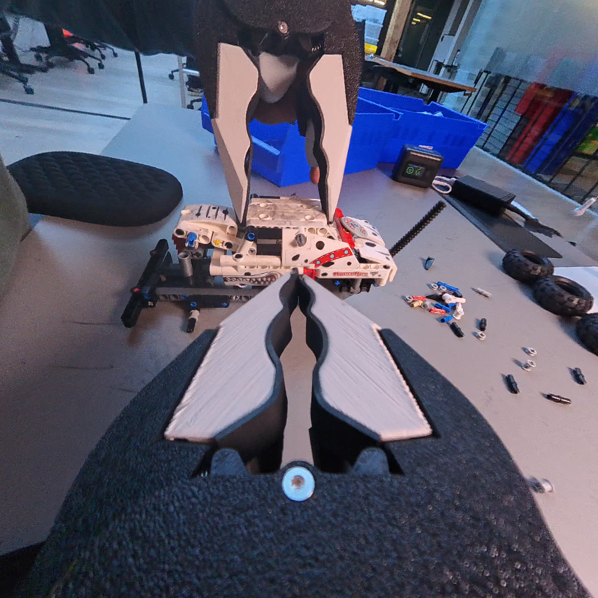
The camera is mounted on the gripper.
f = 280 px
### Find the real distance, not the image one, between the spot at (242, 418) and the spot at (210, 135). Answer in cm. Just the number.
62.0

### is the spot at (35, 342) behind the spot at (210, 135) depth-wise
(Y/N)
N

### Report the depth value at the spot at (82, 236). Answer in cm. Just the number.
27.3

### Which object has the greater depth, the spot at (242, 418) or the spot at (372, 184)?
spot at (372, 184)

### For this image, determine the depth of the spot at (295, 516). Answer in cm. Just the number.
4.7

